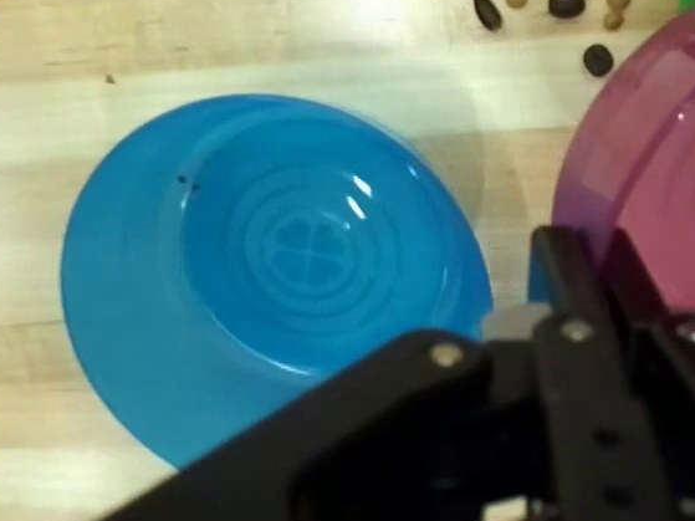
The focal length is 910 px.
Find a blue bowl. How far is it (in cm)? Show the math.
Location: (274, 245)
Edge pixels: (70, 335), (434, 174)
Size in pixels = √((434 - 70)² + (335 - 174)²) = 398 px
Actual size ≈ 12.7 cm
Depth = focal length · actual size / size in pixels = 910 · 12.7 / 398 = 29.0 cm
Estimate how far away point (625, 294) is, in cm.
14.2
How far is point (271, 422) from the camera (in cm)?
10.5
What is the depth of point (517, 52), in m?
0.261
